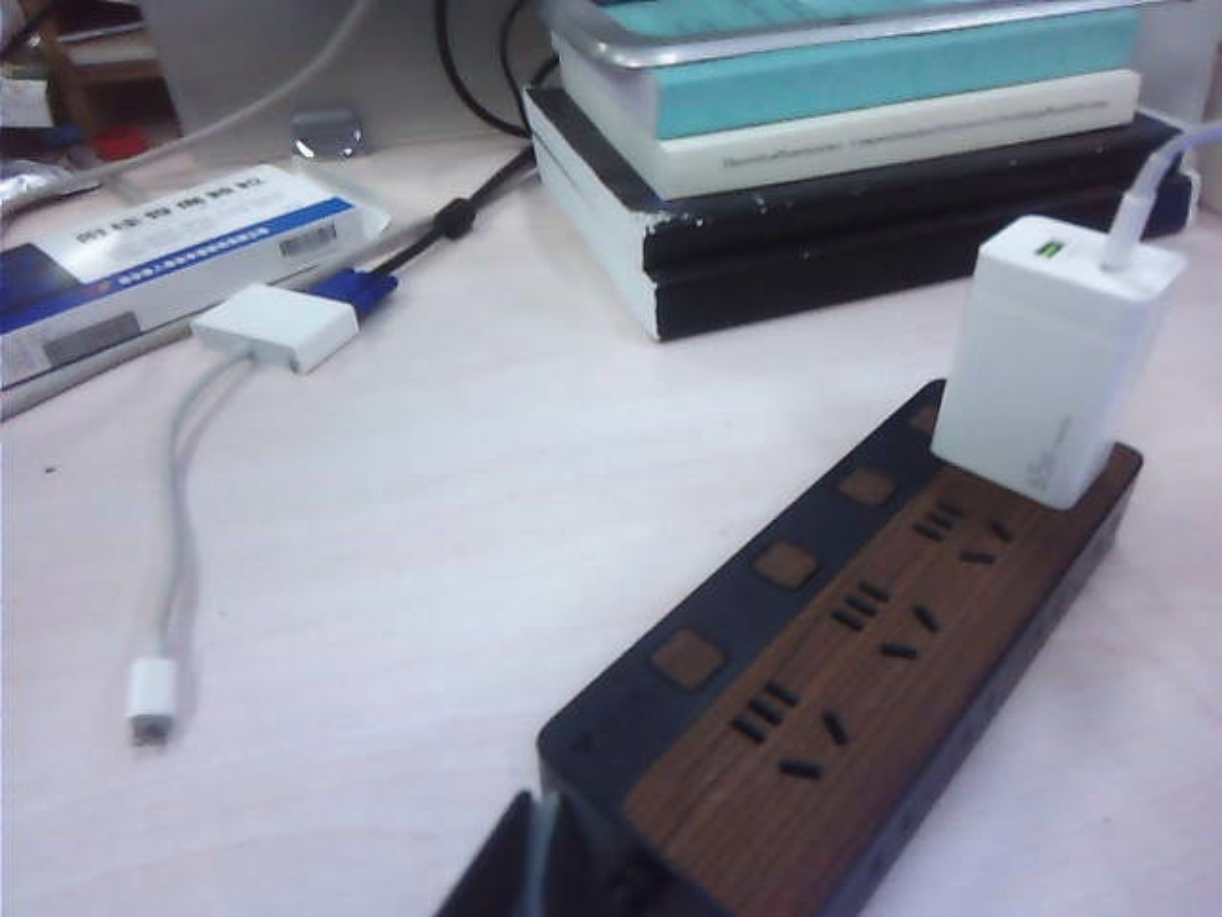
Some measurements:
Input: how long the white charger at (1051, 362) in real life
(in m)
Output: 0.074 meters
